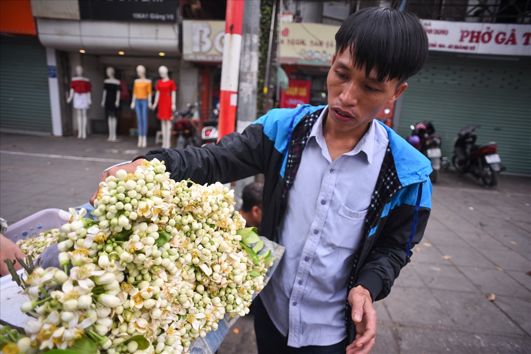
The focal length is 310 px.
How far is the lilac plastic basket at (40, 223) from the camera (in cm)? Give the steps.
Opposite edges: (3, 234), (69, 213)
Actual size: about 39.5 cm
Size in the image = sqrt((69 - 3)^2 + (234 - 213)^2) = 69 px
Depth = focal length * actual size / size in the image = 310 * 39.5 / 69 = 177.5 cm
